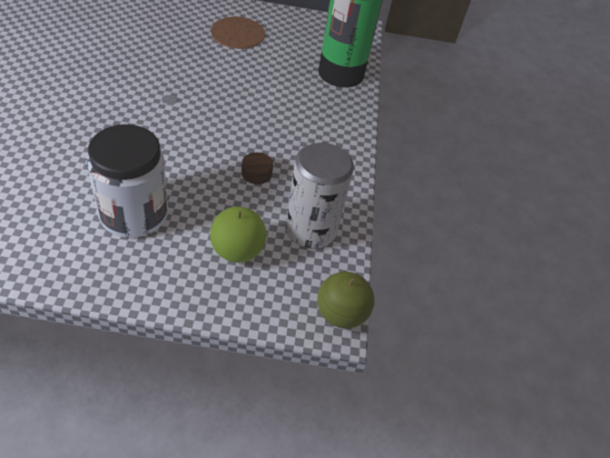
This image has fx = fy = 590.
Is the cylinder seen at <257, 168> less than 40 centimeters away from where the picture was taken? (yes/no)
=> no
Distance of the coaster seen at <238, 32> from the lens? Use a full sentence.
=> The coaster seen at <238, 32> sits 100.6 centimeters from the camera.
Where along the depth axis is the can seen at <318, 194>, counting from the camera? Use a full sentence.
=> The can seen at <318, 194> lies at roughly 65.5 centimeters from the camera.
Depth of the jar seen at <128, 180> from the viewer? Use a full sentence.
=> The camera sees the jar seen at <128, 180> at a depth of 63.5 centimeters.
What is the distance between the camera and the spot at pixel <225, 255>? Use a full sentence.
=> The spot at pixel <225, 255> lies at roughly 67.6 centimeters from the camera.
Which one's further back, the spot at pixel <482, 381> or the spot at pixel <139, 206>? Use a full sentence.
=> Of the spot at pixel <482, 381> and the spot at pixel <139, 206>, the one farther from the camera is the spot at pixel <482, 381>.
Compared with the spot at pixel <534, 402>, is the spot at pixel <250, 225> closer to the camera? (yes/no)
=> yes
